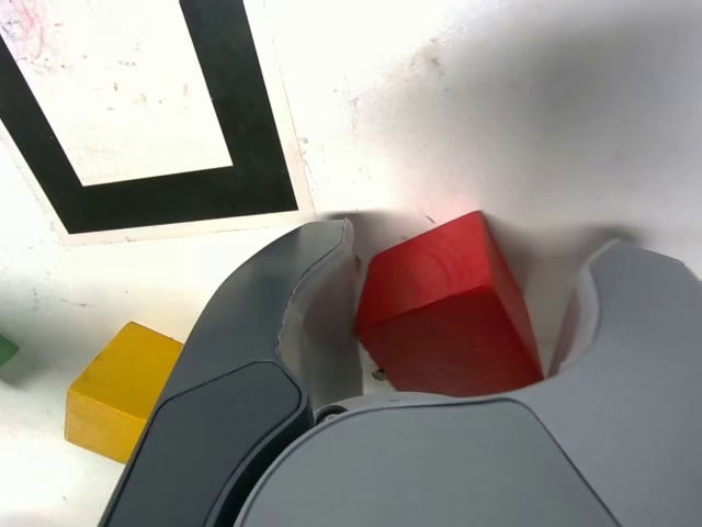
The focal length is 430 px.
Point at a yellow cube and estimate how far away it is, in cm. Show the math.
Location: (115, 390)
Edges: (86, 450), (145, 327)
Span in pixels = √((145 - 86)² + (450 - 327)²) = 136 px
True span ≈ 5.5 cm
Depth = focal length × true span / span in pixels = 430 × 5.5 / 136 = 17.4 cm
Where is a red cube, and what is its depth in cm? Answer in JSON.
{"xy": [450, 307], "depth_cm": 11.2}
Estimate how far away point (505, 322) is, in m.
0.112
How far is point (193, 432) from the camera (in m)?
0.066
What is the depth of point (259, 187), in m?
0.144
